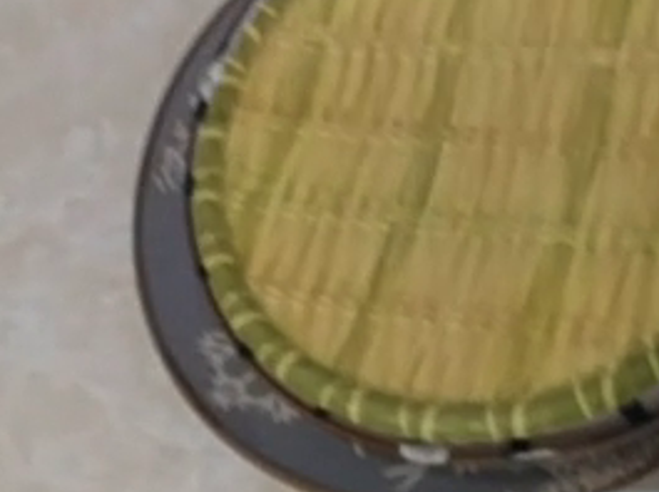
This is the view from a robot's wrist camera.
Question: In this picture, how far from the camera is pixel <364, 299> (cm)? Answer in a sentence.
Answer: The distance from the camera to pixel <364, 299> is 34.3 centimetres.

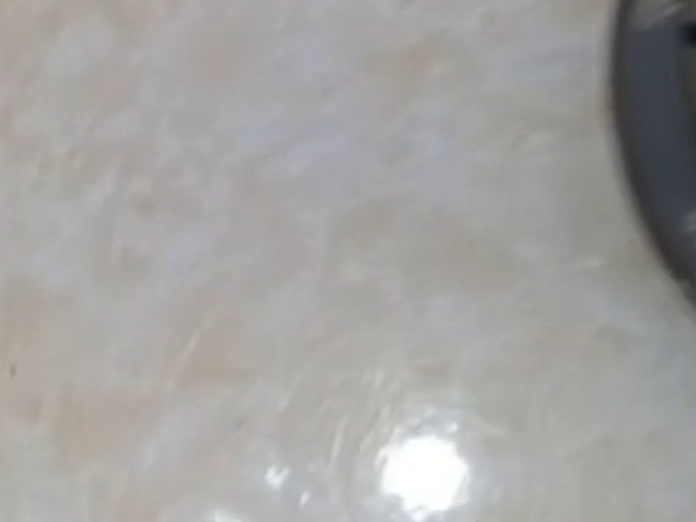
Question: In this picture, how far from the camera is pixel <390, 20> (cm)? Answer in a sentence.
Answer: The distance from the camera to pixel <390, 20> is 36.6 centimetres.

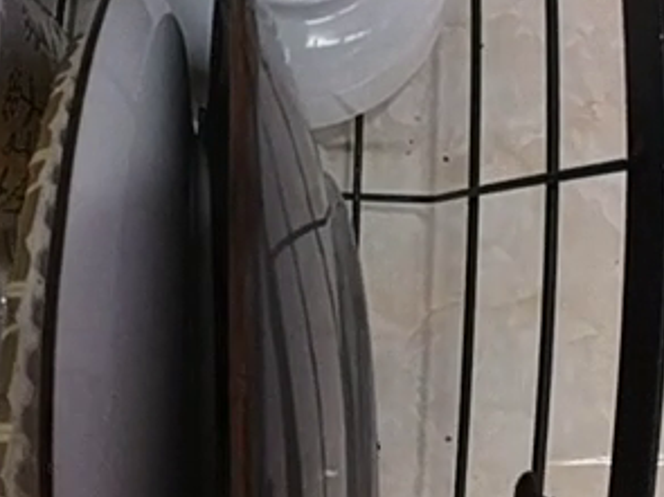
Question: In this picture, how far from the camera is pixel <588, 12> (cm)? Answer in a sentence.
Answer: The distance from the camera to pixel <588, 12> is 29.9 centimetres.

